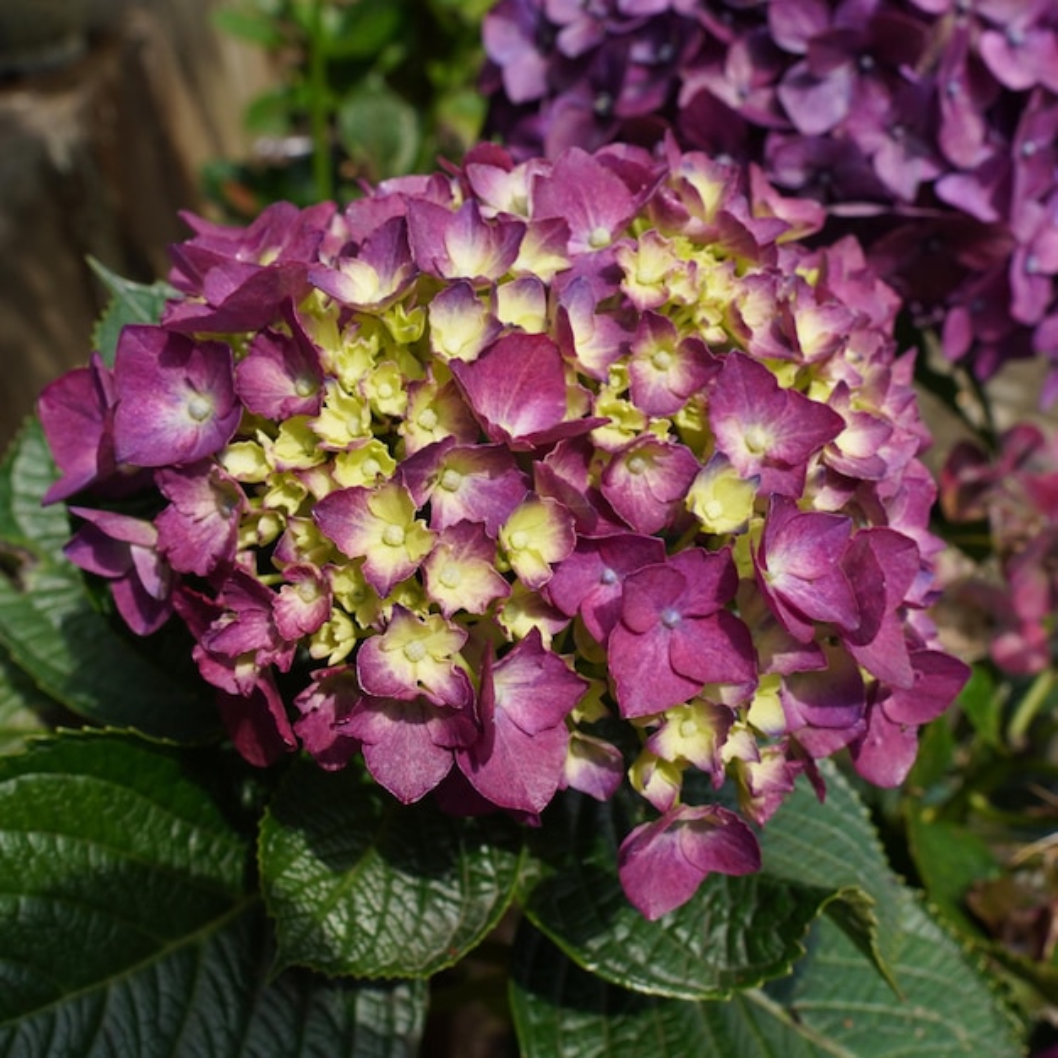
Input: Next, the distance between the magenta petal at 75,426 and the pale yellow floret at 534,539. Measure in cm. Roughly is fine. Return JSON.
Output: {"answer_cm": 9}
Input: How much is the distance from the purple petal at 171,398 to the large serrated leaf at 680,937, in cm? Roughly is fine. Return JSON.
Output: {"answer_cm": 13}
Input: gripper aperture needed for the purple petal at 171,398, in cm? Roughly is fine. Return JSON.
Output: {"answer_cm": 2}
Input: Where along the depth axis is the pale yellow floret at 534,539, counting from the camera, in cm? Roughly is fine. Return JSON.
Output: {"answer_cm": 29}
